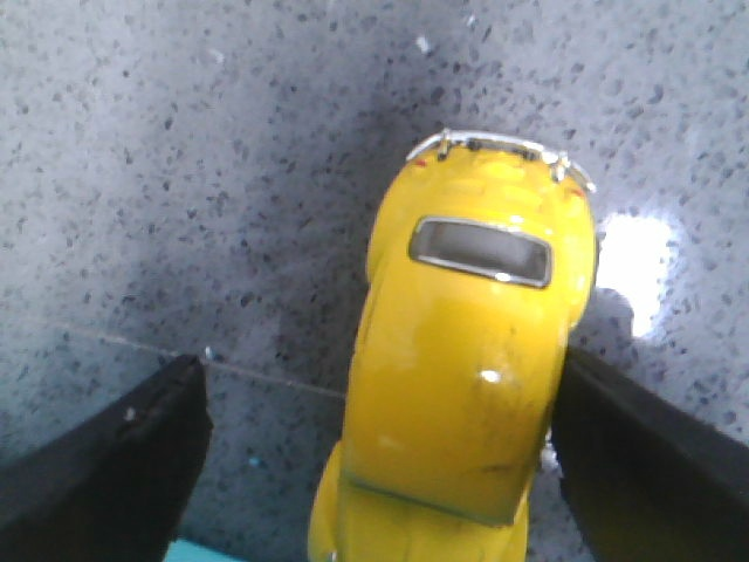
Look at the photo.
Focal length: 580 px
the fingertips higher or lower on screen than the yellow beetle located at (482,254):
lower
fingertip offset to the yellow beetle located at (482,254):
right 2 centimetres / up 4 centimetres / back 1 centimetre
